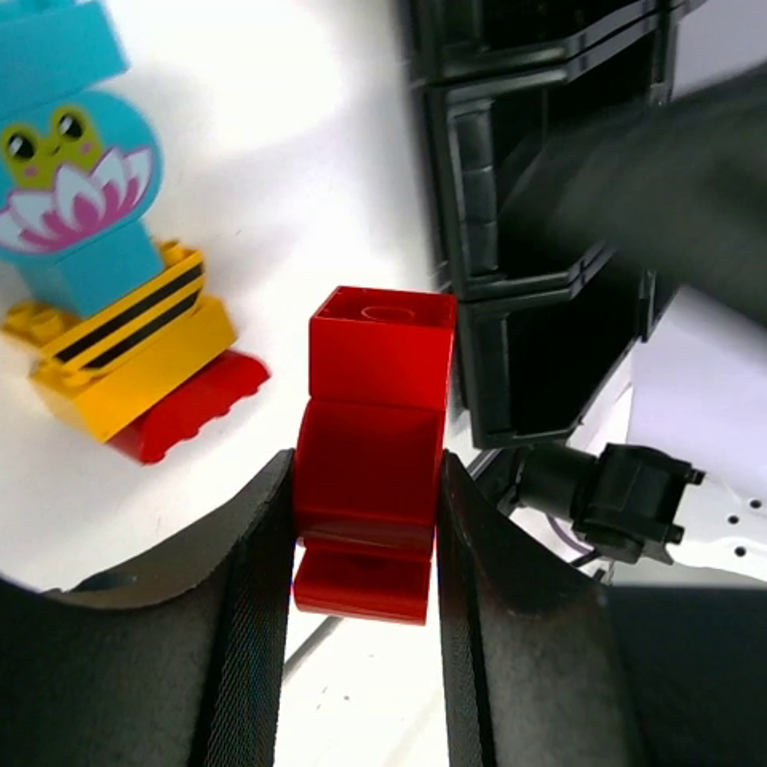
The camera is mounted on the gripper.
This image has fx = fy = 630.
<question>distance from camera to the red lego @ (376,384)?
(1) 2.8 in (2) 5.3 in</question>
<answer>2</answer>
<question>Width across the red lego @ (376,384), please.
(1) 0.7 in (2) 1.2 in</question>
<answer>2</answer>
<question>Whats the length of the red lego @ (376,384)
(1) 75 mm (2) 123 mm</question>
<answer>1</answer>
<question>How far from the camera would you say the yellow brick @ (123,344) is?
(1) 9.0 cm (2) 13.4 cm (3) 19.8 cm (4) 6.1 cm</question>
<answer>3</answer>
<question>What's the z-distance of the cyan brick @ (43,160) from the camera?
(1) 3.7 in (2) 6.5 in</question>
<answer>2</answer>
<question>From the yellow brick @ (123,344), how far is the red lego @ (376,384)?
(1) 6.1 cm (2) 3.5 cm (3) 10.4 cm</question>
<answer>3</answer>
